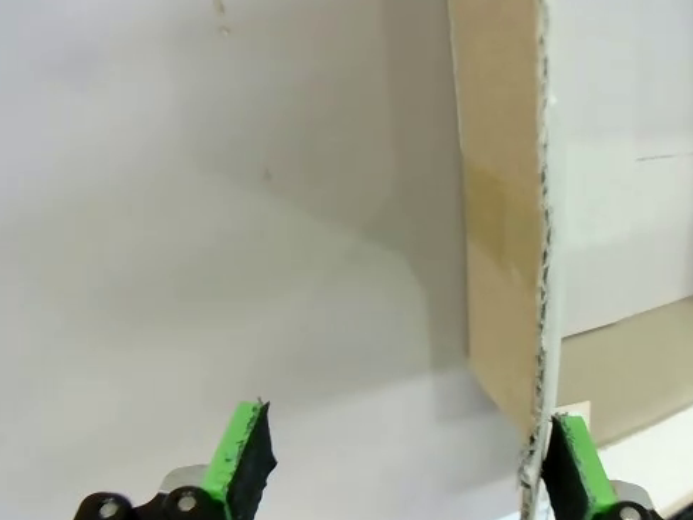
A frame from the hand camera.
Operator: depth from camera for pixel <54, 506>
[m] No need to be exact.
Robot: 0.30 m
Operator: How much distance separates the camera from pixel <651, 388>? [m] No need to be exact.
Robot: 0.27 m
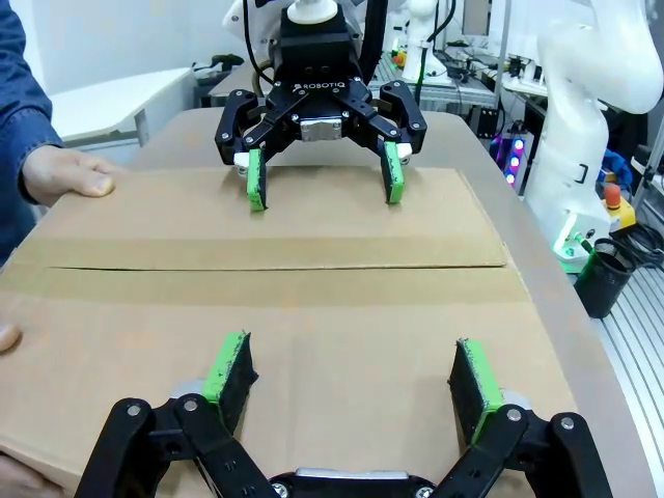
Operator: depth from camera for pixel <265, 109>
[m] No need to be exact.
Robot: 0.27 m
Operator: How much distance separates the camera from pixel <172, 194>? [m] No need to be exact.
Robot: 0.26 m
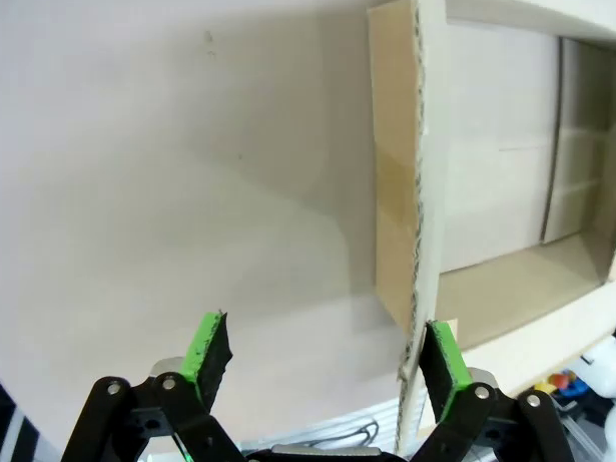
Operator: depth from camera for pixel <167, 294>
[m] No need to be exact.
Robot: 0.29 m
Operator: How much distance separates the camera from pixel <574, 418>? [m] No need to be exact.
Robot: 0.76 m
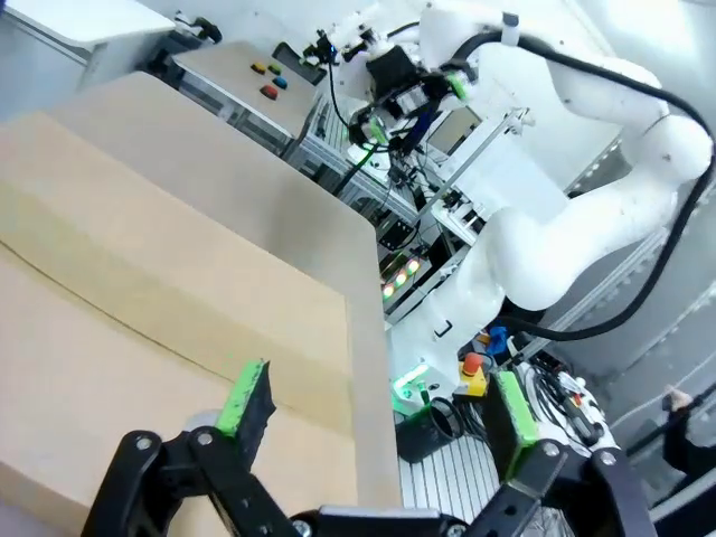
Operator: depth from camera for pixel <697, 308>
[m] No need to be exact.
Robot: 1.93 m
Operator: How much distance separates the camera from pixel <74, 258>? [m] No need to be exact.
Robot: 0.21 m
